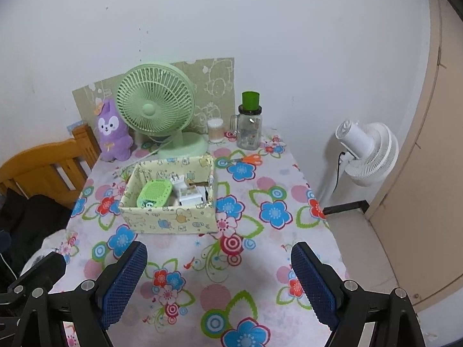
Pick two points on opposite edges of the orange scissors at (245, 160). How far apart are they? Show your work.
Real span ≈ 9.5 cm
Opposite edges: (231, 161), (261, 159)
Span in the image = √((261 − 231)² + (161 − 159)²) = 30 px
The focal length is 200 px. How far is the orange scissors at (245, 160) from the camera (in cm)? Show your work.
Depth = focal length × real span / span in the image = 200 × 9.5 / 30 = 63.3 cm
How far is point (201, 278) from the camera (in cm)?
36.1
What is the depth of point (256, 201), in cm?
48.7
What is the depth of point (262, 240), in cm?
41.2
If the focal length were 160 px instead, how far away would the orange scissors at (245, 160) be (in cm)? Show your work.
Depth = focal length × real span / span in the image = 160 × 9.5 / 30 = 50.7 cm
